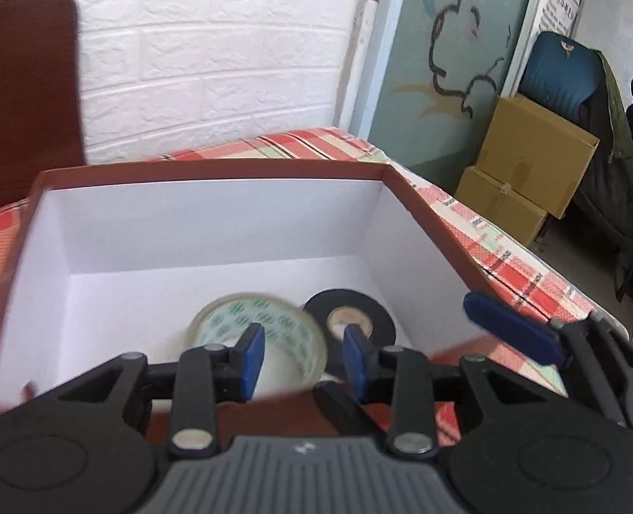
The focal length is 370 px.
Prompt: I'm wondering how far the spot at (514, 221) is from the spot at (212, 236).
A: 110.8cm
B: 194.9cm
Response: A: 110.8cm

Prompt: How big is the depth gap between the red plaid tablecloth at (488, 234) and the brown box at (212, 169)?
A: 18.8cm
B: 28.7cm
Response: A: 18.8cm

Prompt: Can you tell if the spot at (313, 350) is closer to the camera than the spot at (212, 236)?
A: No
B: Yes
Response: B: Yes

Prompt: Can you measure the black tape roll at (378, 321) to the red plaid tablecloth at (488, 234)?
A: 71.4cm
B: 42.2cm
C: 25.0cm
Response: C: 25.0cm

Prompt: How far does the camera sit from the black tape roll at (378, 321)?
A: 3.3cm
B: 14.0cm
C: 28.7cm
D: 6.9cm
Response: C: 28.7cm

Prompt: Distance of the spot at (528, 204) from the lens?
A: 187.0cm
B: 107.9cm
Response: B: 107.9cm

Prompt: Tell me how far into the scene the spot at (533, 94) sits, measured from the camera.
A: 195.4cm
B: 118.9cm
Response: B: 118.9cm

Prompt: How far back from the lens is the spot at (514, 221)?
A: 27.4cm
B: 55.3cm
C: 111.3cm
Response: C: 111.3cm

